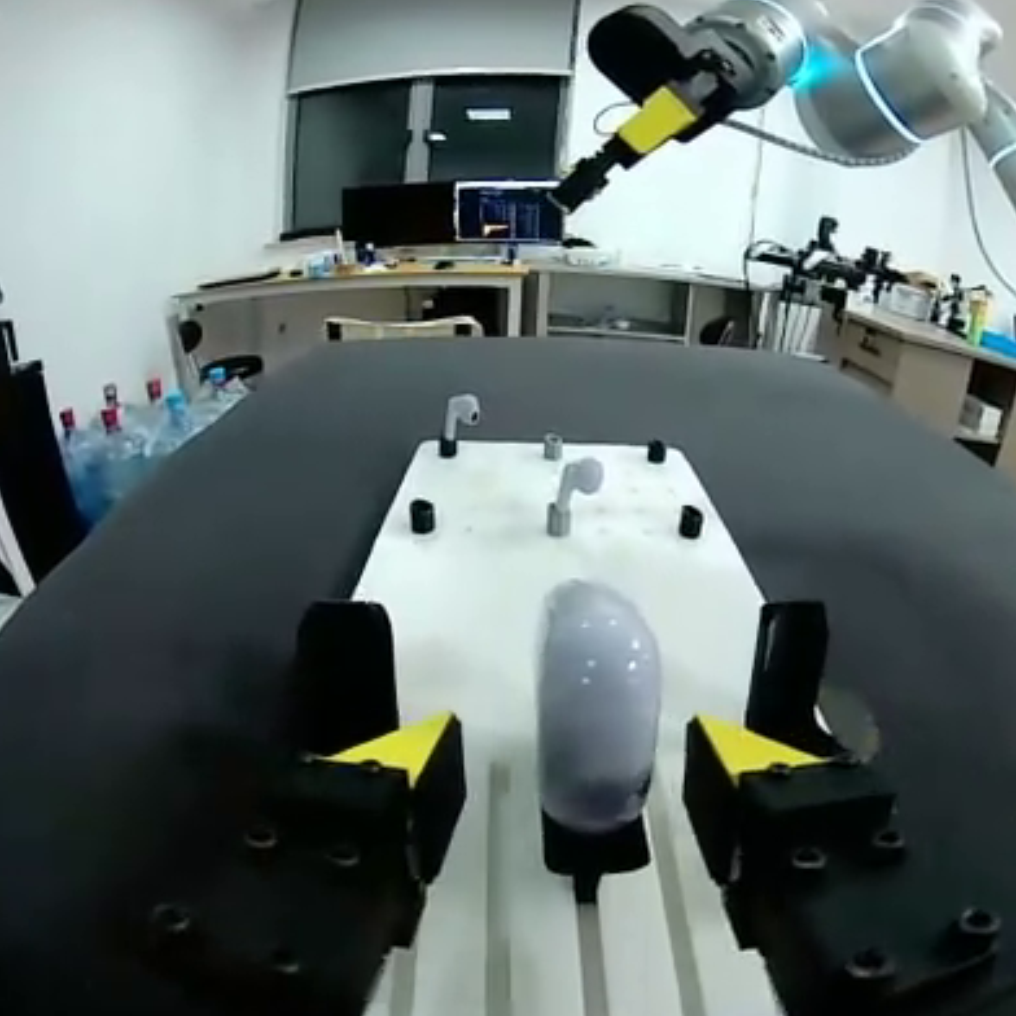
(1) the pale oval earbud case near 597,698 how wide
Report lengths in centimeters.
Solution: about 2.2 centimeters
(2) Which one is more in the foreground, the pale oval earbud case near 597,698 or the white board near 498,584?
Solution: the pale oval earbud case
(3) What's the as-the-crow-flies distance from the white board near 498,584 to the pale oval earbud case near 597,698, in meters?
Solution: about 0.120 meters
